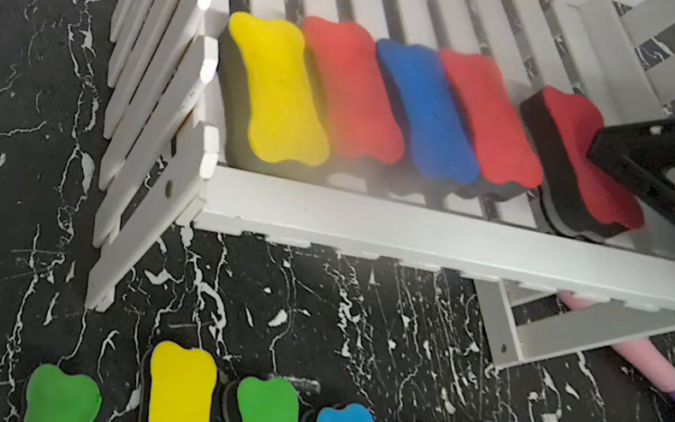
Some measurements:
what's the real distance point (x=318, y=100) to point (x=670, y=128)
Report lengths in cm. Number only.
15.8
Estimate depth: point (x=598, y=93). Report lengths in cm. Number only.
40.6
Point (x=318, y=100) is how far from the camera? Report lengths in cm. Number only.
25.6
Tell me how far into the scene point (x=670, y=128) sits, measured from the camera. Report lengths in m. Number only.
0.318
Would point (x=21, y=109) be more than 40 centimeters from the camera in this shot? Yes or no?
no
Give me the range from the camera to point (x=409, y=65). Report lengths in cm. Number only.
29.4
